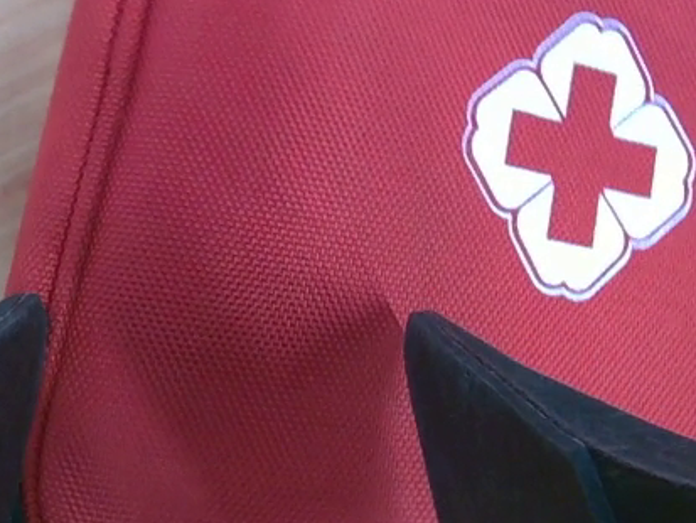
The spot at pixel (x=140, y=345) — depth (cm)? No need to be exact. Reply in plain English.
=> Around 14 cm.
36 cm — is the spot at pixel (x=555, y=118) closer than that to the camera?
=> Yes
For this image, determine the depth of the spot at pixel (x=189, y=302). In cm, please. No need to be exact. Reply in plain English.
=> Estimated at 15 cm.
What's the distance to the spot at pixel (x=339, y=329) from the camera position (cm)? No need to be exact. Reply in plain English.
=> Somewhere near 16 cm.
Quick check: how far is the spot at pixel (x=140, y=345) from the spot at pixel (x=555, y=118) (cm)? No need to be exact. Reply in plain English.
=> Around 11 cm, point to point.
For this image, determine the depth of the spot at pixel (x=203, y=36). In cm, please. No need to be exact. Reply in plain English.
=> About 15 cm from the camera.
